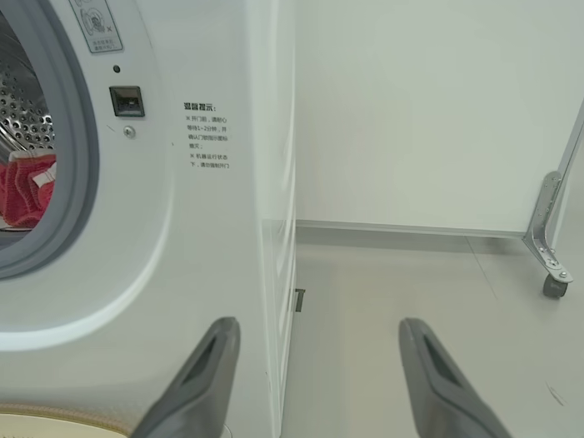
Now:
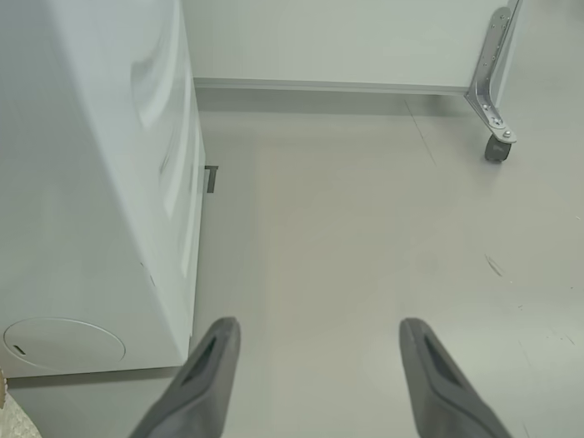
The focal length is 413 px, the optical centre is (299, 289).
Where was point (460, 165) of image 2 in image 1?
[519, 299]
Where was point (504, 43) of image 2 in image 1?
[556, 198]
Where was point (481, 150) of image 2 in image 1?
[539, 287]
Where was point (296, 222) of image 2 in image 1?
[370, 342]
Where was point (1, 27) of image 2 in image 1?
[226, 224]
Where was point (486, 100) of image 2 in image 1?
[542, 243]
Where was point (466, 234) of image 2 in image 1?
[527, 363]
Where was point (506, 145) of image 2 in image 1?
[563, 284]
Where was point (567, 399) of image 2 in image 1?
out of view
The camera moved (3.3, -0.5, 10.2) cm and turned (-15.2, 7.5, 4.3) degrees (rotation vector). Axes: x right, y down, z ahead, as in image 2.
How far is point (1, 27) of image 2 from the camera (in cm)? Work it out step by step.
Match in image 1: (226, 224)
Lens distortion: too large to triangulate
Depth by eye ≈ 18.2 cm
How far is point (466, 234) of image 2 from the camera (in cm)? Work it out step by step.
Match in image 1: (527, 363)
Lens distortion: small
Corrected for the turn = (527, 363) rotated by (15.2, -7.5, -4.3) degrees = (460, 237)
Parallax in x = 460 - 466 = -6 px, too small to triangulate
Depth by eye ≈ 66.1 cm
